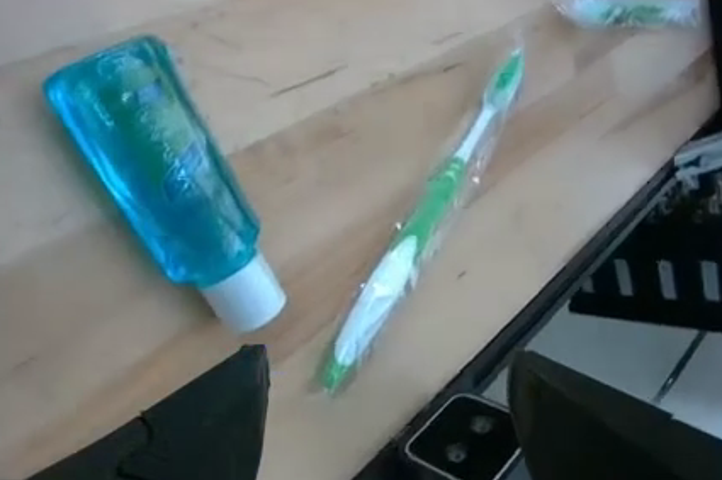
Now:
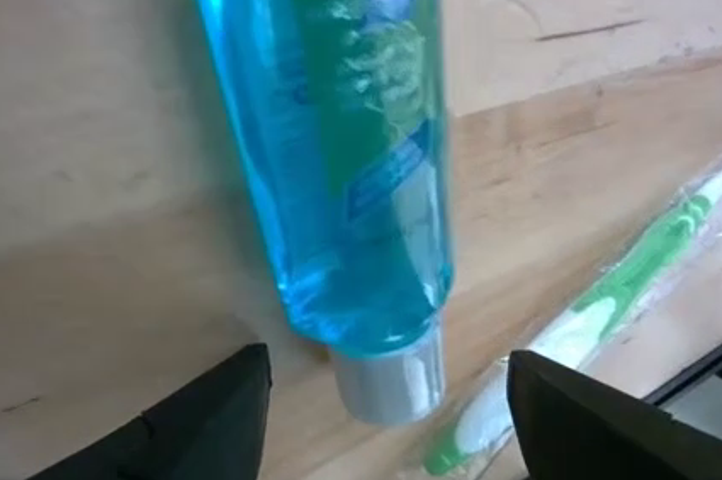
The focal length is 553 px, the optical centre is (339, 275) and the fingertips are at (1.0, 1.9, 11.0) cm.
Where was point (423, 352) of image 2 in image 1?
[257, 271]
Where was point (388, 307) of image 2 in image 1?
[214, 247]
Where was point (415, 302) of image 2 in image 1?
[229, 239]
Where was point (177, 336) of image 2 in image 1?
[109, 305]
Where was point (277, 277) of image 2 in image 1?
[158, 258]
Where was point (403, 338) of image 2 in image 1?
[235, 264]
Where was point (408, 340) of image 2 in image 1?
[240, 264]
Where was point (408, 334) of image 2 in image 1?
[237, 261]
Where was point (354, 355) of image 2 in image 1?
[212, 286]
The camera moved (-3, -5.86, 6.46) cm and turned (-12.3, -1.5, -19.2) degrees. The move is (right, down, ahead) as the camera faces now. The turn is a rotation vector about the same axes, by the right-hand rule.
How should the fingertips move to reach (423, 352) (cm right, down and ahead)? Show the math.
Match in image 1: (257, 271)
Lens distortion: small
Without the rotation = (257, 271) rotated by (12.3, 1.5, 19.2) degrees = (295, 127)
Parallax in y = 127 - 352 = -225 px
Pixels from centre = 127 - 275 = -148 px
Depth = (focal length * move down - pixels from centre * move ahead) / parallax = (553 * (-5.86) - (-148) * 6.46) / (-225) = (-3240.58 - (-956.08)) / (-225) = -2284.5 / (-225) = 10.2 cm
Right of the camera = (x - centre x) * depth / focal length = (423 - 339) * 10.2 / 553 = 1.5 cm
Down from the camera = (y - centre y) * depth / focal length = (352 - 275) * 10.2 / 553 = 1.4 cm
From the fingertips = (right, down, depth) - fingertips = (1.5, 1.4, 10.2) - (1.0, 1.9, 11.0) = (0.5, -0.5, -0.8) cm
Would closing now pinch that exact spot? yes
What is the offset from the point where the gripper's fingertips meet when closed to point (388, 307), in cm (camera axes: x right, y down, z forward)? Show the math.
Match in image 1: (214, 247)
Lens distortion: small
Without the rotation = (214, 247) rotated by (12.3, 1.5, 19.2) degrees = (261, 88)
Parallax in y = 88 - 307 = -219 px
Pixels from centre = 88 - 275 = -187 px
Depth = (focal length * move down - pixels from centre * move ahead) / parallax = (553 * (-5.86) - (-187) * 6.46) / (-219) = (-3240.58 - (-1208.02)) / (-219) = -2032.56 / (-219) = 9.3 cm
Right of the camera = (x - centre x) * depth / focal length = (388 - 339) * 9.3 / 553 = 0.8 cm
Down from the camera = (y - centre y) * depth / focal length = (307 - 275) * 9.3 / 553 = 0.5 cm
From the fingertips = (right, down, depth) - fingertips = (0.8, 0.5, 9.3) - (1.0, 1.9, 11.0) = (-0.2, -1.4, -1.7) cm
Would closing now pinch that exact spot? no
